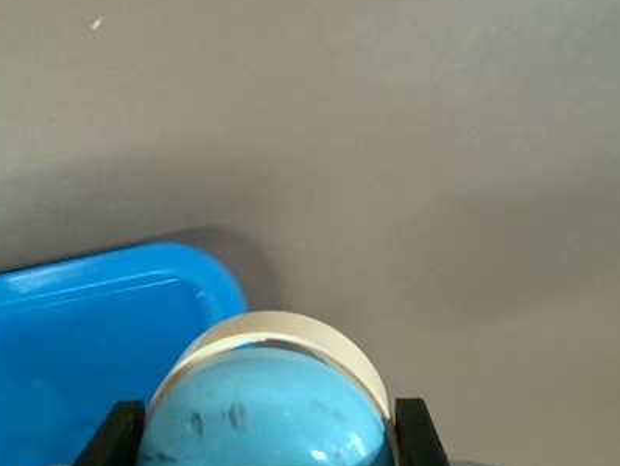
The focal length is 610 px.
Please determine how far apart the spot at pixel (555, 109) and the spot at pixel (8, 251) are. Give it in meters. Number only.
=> 0.277
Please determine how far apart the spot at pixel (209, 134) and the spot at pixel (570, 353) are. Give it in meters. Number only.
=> 0.212
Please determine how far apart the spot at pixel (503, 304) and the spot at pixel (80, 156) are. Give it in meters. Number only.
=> 0.222
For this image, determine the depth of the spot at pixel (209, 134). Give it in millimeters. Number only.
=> 288
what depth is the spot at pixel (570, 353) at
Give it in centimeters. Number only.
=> 31.0
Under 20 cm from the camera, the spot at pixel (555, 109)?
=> Nope
